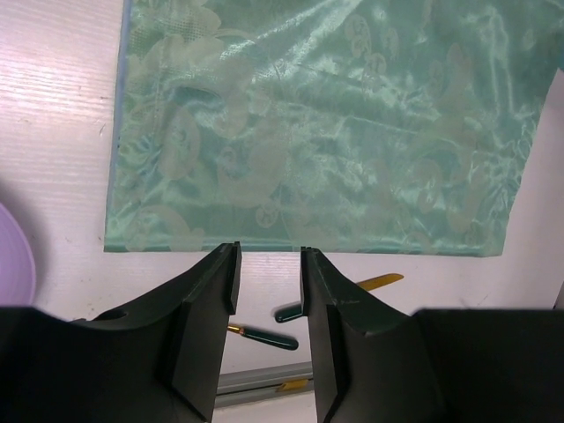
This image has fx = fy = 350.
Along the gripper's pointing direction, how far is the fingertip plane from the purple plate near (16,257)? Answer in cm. 6.8 centimetres
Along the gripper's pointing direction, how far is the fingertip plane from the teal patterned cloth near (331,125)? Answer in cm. 22.7 centimetres
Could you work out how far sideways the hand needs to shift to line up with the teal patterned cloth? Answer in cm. Right: 5.7 centimetres
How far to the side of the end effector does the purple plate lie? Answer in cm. Left: 21.3 centimetres
